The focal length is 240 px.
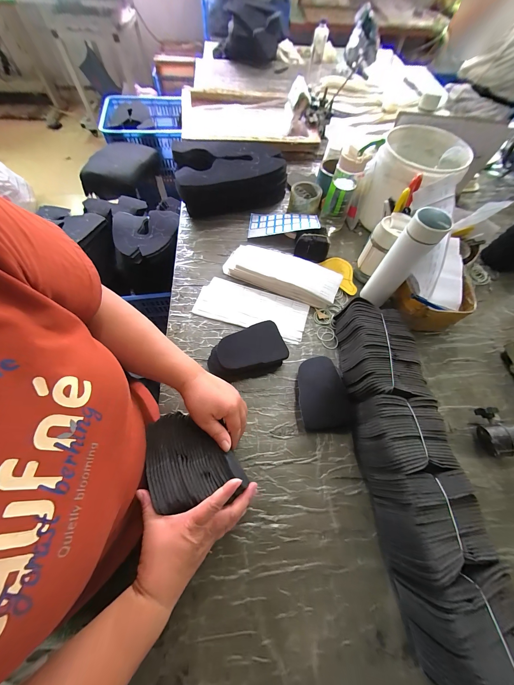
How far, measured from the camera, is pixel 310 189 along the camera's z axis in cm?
72.5

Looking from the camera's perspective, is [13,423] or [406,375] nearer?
[13,423]

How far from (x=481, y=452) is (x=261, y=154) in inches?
35.39

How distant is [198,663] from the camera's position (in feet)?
1.025

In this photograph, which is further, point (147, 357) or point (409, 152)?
point (409, 152)

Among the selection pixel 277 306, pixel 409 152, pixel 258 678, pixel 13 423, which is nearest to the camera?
pixel 13 423

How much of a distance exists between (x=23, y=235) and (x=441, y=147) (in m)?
0.901

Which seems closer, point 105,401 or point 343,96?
point 105,401

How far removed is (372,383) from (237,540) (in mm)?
338

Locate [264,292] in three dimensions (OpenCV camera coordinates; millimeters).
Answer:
(20, -128, 601)

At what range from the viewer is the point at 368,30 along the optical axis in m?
0.726

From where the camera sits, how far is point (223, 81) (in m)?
1.162

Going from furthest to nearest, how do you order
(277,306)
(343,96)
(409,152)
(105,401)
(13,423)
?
(343,96), (409,152), (277,306), (105,401), (13,423)

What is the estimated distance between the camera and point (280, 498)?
404 mm

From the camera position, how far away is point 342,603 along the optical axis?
347 millimetres

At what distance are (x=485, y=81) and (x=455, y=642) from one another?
6.189ft

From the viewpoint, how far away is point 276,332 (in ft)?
1.652

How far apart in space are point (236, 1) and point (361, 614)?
2331 millimetres

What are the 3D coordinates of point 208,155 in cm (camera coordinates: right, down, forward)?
(-13.9, -53.0, 67.3)

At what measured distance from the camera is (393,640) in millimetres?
331

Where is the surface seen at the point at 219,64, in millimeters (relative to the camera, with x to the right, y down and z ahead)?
(-182, -1348, 1150)

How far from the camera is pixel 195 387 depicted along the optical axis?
35.2 centimetres

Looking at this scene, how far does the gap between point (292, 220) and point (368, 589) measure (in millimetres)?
787
